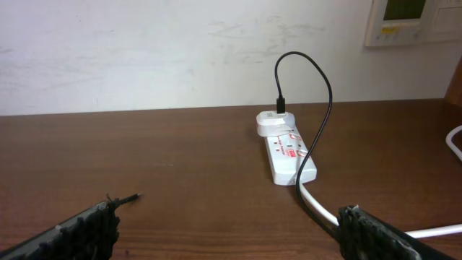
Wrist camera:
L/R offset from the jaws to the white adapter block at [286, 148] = right: 9.4 cm
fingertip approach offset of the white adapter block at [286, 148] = 27.3 cm
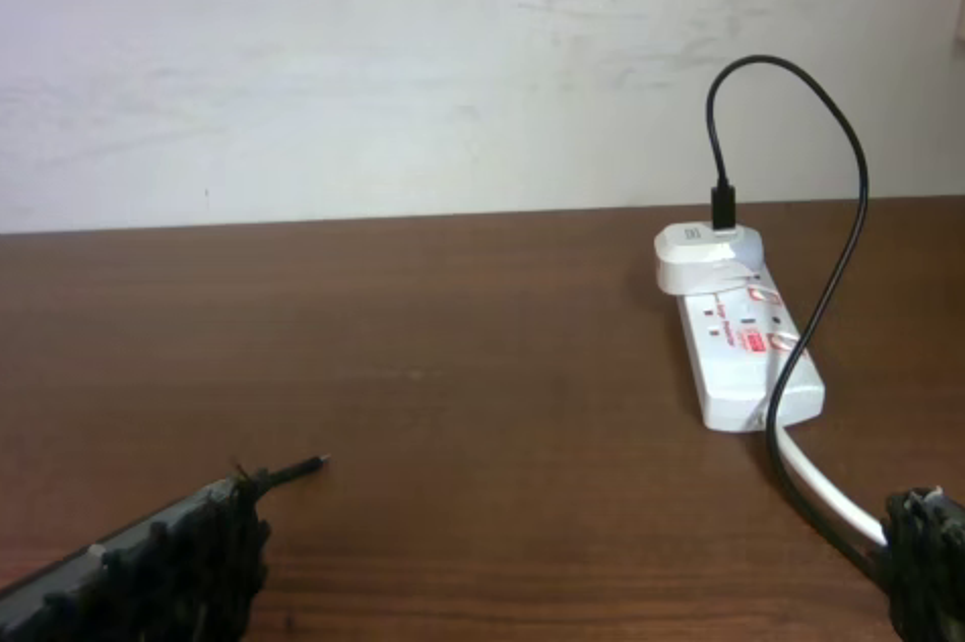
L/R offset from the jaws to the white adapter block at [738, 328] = right: 9.4 cm
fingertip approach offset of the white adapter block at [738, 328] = 27.2 cm
